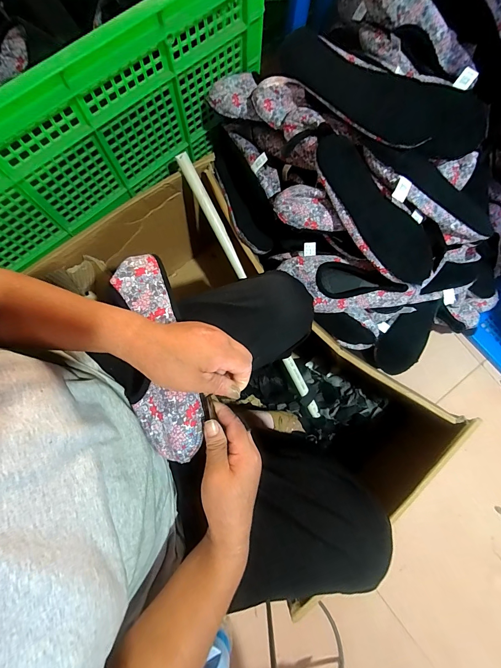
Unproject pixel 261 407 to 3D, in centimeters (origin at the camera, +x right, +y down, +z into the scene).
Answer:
(3.0, 19.3, 80.8)

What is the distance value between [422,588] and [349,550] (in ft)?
2.120

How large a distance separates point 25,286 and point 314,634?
97.6 cm

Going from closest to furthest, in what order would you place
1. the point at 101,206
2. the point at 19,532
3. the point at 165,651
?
the point at 19,532, the point at 165,651, the point at 101,206

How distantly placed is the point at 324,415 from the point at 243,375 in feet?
1.646

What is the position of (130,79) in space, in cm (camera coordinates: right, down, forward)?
(-17.9, -38.0, 45.9)

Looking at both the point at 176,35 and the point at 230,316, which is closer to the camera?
the point at 230,316

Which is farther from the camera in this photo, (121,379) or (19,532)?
(121,379)

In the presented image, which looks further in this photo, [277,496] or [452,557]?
[452,557]

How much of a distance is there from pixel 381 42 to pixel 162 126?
1.319 ft

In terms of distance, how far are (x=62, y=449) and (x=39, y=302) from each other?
141mm

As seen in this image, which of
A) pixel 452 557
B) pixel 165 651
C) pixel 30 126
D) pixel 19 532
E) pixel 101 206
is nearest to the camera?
pixel 19 532

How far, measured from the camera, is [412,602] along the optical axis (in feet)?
2.562

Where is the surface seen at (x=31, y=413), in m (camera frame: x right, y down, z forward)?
(-0.185, 0.067, 0.260)

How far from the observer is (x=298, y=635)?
0.753 meters

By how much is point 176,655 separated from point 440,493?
0.809 meters

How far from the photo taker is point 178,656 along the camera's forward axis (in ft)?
0.947

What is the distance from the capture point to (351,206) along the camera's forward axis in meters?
0.475

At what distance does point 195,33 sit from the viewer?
472 millimetres

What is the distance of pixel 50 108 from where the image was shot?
0.411 m

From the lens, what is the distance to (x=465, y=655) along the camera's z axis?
2.522 feet

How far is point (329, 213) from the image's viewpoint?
50.5 cm

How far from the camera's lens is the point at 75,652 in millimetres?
220
